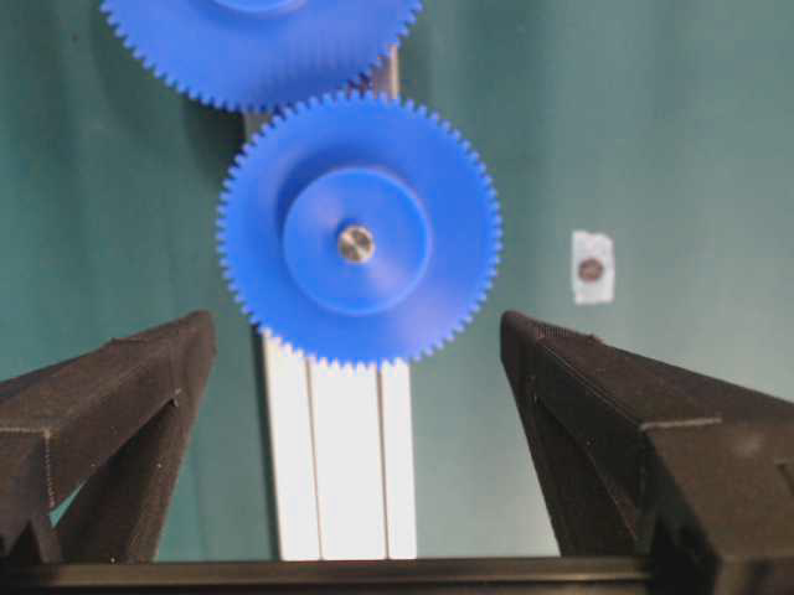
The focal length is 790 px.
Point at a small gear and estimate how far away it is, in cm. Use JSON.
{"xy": [361, 231], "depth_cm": 26.4}
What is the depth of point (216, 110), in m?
0.336
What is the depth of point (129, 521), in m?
0.128
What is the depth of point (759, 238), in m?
0.343
